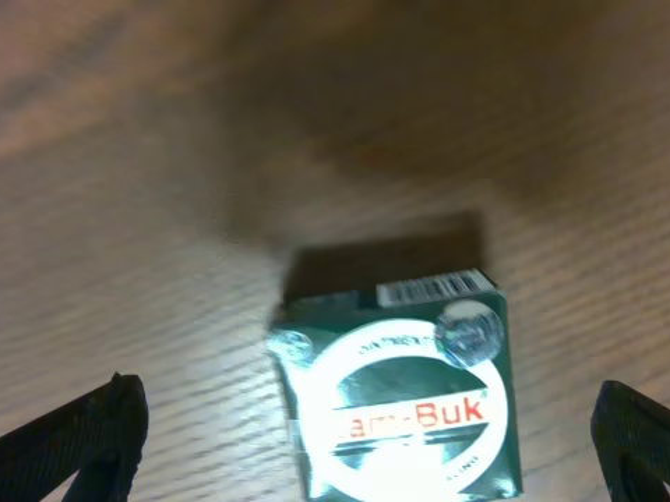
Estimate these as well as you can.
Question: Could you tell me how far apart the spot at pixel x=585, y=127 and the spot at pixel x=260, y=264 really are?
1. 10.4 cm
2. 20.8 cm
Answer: 1.

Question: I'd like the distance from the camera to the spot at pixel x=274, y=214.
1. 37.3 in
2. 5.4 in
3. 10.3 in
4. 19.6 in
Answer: 2.

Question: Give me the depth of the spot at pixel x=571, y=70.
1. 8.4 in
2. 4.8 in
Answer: 2.

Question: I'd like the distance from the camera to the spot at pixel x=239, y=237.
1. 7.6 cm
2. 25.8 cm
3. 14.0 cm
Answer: 3.

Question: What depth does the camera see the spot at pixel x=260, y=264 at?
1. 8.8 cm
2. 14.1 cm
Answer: 2.

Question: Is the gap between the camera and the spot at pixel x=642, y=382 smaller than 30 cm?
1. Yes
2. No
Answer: 1.

